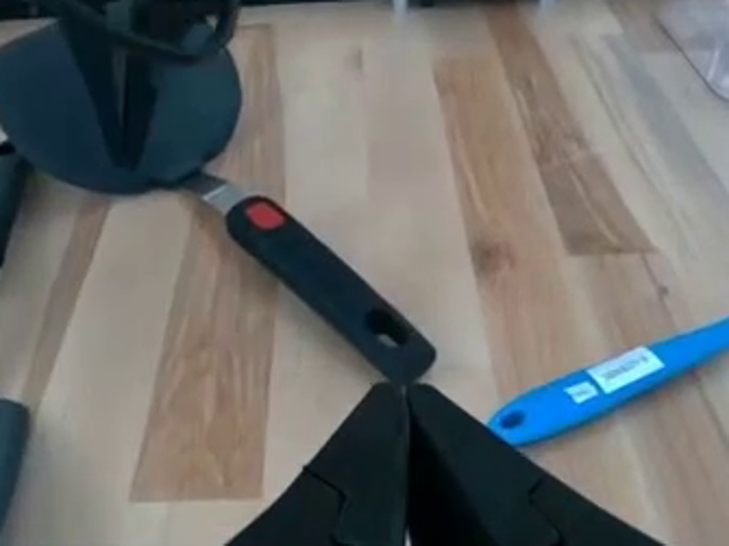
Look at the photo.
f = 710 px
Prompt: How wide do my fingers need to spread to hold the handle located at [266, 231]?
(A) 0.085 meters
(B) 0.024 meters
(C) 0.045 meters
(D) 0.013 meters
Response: B

